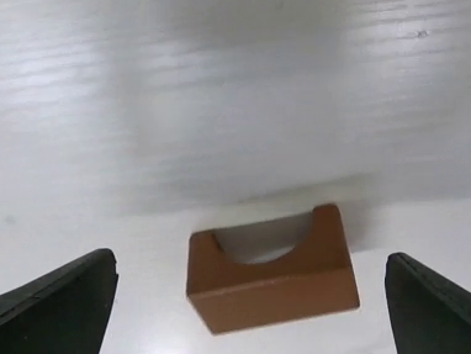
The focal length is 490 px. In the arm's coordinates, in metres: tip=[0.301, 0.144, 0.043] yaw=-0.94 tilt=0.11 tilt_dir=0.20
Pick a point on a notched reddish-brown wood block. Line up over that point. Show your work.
Notched reddish-brown wood block: pixel (310, 283)
Spot straight below the gripper: (247, 186)
Error right in the image ≈ 0.020 m
Error up in the image ≈ -0.020 m
Image right, in the arm's axes = (cos(yaw), sin(yaw)) = (cos(-0.94), sin(-0.94)) = (0.590, -0.808)
Image up, in the arm's axes = (-sin(yaw), cos(yaw)) = (0.808, 0.590)
Move = error right × image right + error up × image up = 0.020 × (0.590, -0.808) + (-0.020) × (0.808, 0.590) = (-0.004, -0.028) m
Target = tip + move = (0.301, 0.144) + (-0.004, -0.028) = (0.297, 0.116) m
Distance to move = √((-0.004)² + (-0.028)²) = 0.028 m
Lined up before moving (within 0.02 m)? 0.028 ≥ 0.02, so no
